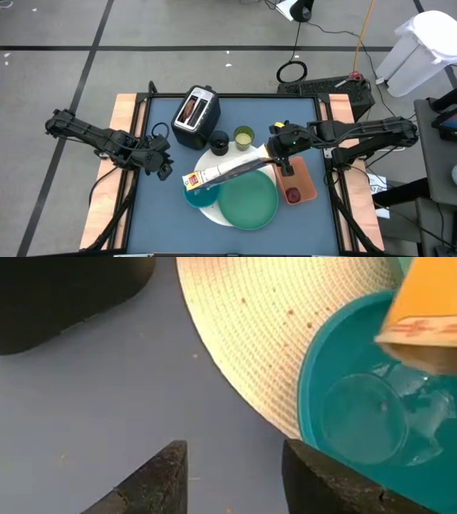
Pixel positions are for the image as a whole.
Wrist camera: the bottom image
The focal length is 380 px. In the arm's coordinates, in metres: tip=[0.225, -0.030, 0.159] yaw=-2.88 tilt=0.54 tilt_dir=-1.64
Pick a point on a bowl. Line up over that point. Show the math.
Bowl: pixel (451, 456)
Spot straight below the gripper: (176, 454)
Offset right in the picture ≈ 0.187 m
Offset up in the picture ≈ -0.002 m
Picture right, in the arm's axes = (cos(yaw), sin(yaw)) = (cos(-2.88), sin(-2.88)) = (-0.966, -0.259)
Picture up, in the arm's axes = (-sin(yaw), cos(yaw)) = (0.259, -0.966)
Move = offset right × picture right + offset up × picture up = 0.187 × (-0.966, -0.259) + (-0.002) × (0.259, -0.966) = (-0.181, -0.047) m
Target = tip + move = (0.225, -0.030) + (-0.181, -0.047) = (0.044, -0.077) m
Distance to move = √((-0.181)² + (-0.047)²) = 0.187 m
Lined up before moving (within 0.02 m)? 0.187 ≥ 0.02, so no
